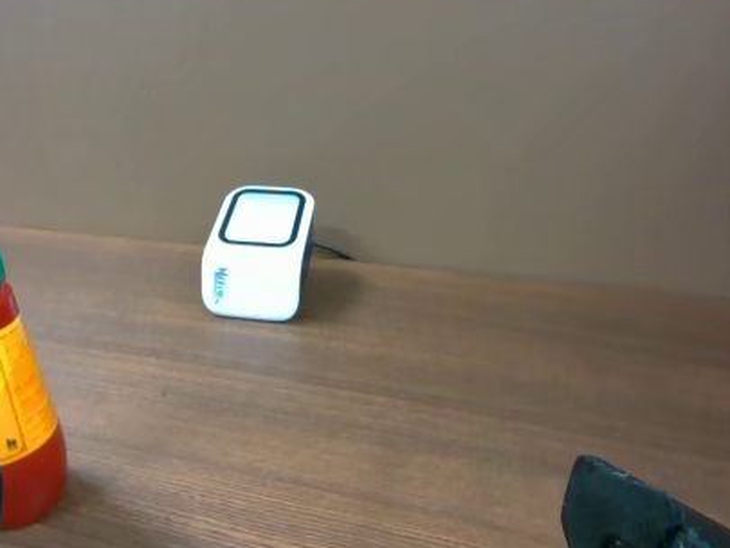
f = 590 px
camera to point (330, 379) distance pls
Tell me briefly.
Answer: Point (330, 379) lies at roughly 44.6 centimetres from the camera.
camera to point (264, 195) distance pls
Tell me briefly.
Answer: Point (264, 195) lies at roughly 56.7 centimetres from the camera.
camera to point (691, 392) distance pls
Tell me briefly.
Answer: Point (691, 392) lies at roughly 46.7 centimetres from the camera.
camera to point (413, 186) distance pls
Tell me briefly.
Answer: Point (413, 186) lies at roughly 60.8 centimetres from the camera.
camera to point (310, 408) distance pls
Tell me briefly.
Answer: Point (310, 408) lies at roughly 41.4 centimetres from the camera.
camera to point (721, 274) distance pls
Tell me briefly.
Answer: Point (721, 274) lies at roughly 60.5 centimetres from the camera.
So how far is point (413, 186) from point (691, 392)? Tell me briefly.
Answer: As the crow flies, point (413, 186) to point (691, 392) is 29.5 centimetres.
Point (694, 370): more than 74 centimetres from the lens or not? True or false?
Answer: False
